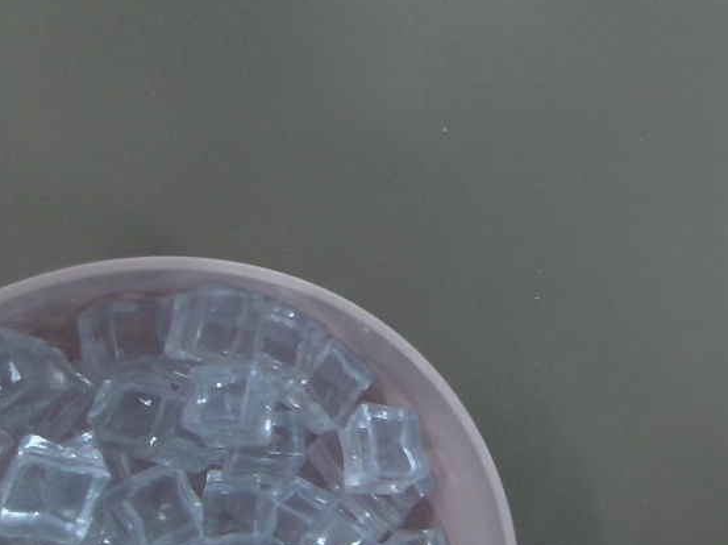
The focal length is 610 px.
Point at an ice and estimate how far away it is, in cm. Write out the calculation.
Position in the image: (53, 483)
Opposite edges: (2, 482), (96, 501)
Size in the image = sqrt((96 - 2)^2 + (501 - 482)^2) = 96 px
Actual size ≈ 2.6 cm
Depth = focal length * actual size / size in the image = 610 * 2.6 / 96 = 16.5 cm
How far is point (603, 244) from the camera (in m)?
0.311
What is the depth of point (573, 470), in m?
0.298
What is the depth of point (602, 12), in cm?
32.0
